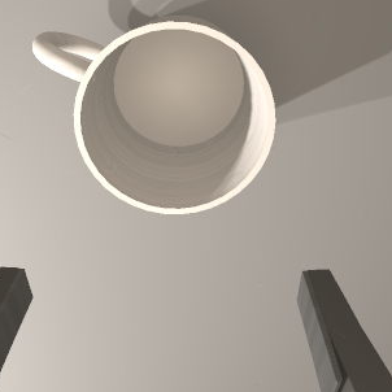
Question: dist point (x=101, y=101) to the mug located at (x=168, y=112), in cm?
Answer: 5.3cm

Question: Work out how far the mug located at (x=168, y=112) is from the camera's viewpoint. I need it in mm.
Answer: 249mm, roughly.

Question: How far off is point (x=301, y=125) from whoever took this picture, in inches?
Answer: That's 10.2in.

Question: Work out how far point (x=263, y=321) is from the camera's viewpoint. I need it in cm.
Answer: 33.8cm, roughly.

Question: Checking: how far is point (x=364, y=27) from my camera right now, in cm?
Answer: 22.8cm or so.

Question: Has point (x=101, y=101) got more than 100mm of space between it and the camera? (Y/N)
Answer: Y

